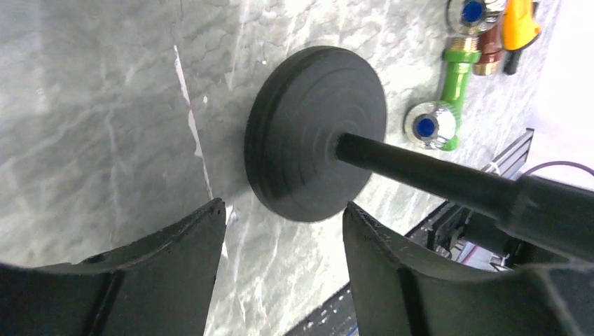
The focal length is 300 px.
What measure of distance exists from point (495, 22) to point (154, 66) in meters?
0.250

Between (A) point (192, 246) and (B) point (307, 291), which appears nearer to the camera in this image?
(A) point (192, 246)

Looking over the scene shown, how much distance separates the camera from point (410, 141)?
27.7 cm

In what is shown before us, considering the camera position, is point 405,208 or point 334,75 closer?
point 334,75

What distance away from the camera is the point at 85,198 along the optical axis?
11.9cm

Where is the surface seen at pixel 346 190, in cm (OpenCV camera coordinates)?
(3.4, 1.4, 20.6)

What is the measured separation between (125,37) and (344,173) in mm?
137

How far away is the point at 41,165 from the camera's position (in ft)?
0.350

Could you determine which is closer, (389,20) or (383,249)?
(383,249)

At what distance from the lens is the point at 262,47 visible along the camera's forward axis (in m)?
0.150

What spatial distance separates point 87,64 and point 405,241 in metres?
0.125

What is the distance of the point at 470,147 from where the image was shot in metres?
0.385

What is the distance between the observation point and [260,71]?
0.153 metres

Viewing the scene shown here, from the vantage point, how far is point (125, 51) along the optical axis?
0.370 feet

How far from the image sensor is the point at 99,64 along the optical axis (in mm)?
109

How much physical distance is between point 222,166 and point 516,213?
129mm

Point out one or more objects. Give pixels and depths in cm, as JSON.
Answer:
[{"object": "pole", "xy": [420, 171], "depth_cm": 14.2}]

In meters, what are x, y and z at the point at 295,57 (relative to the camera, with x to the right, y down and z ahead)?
(0.000, -0.060, 0.160)
